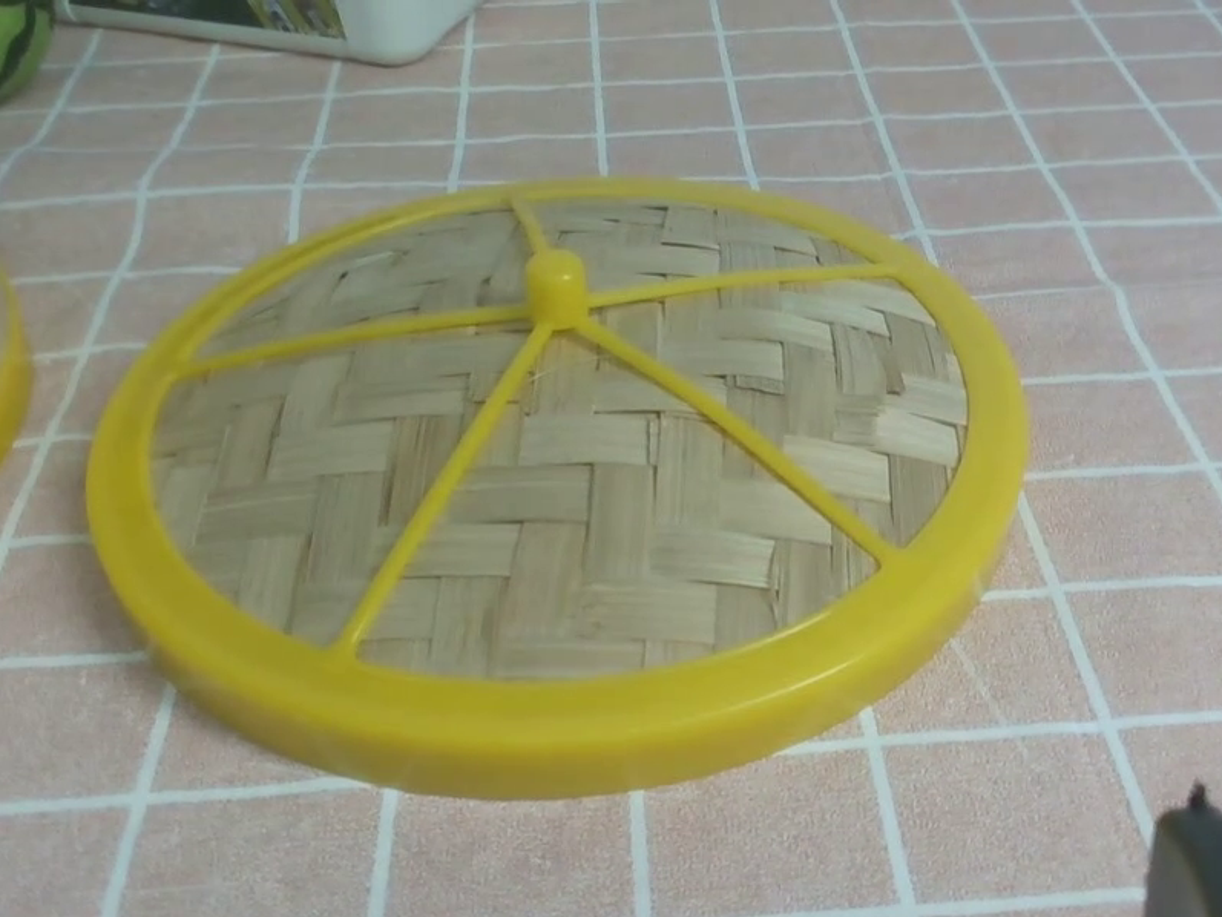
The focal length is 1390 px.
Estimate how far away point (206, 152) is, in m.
0.47
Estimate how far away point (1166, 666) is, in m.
0.29
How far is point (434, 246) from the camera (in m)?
0.37
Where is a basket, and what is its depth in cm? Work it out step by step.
Location: (555, 470)
Opposite edges: (97, 550), (1026, 428)
Size in the image = √((1026 - 97)² + (550 - 428)²) = 937 px
Physical size ≈ 21.0 cm
Distance from the camera = focal length × physical size / size in the image = 1390 × 21.0 / 937 = 31.2 cm
